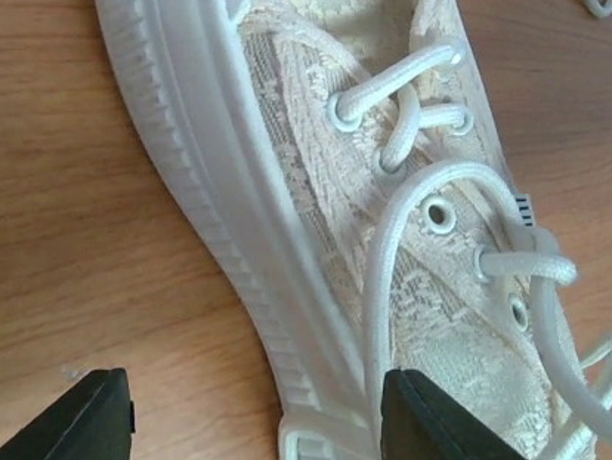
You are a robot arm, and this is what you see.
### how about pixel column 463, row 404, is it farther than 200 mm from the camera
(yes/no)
No.

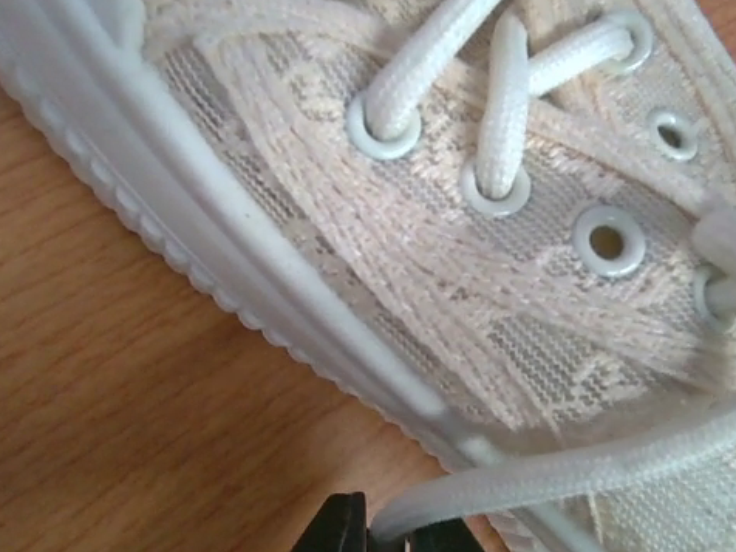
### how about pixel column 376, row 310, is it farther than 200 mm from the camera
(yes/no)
No.

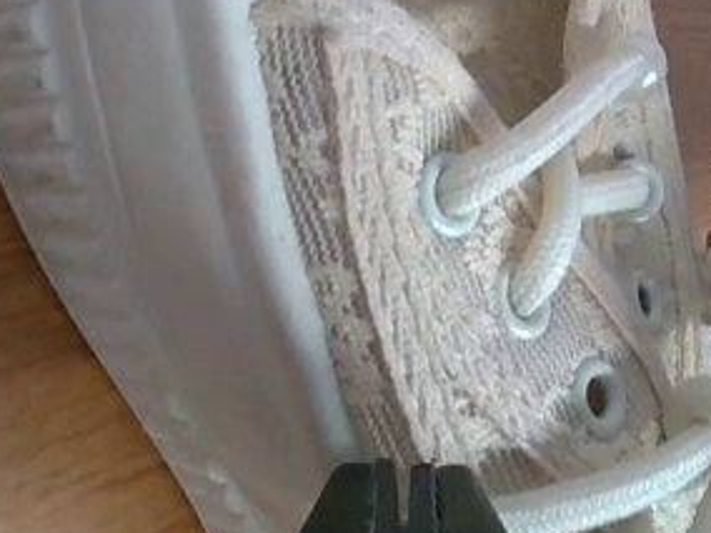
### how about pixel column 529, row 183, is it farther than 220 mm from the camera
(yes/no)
No.

